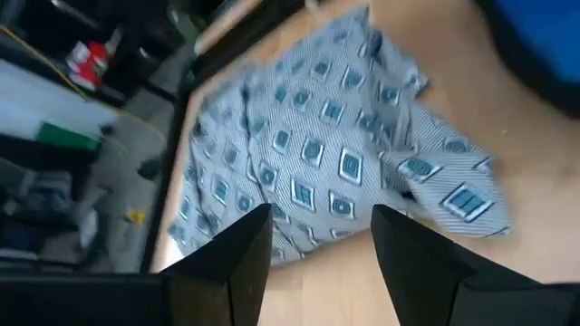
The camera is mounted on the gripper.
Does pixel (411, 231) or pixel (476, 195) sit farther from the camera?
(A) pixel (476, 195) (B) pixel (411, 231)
A
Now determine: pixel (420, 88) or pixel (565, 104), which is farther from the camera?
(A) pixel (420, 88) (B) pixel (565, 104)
A
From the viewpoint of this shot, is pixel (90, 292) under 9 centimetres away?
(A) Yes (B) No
A
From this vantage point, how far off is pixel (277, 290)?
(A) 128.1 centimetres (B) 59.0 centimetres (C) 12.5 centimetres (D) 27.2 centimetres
D
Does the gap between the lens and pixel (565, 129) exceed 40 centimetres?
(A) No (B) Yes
A
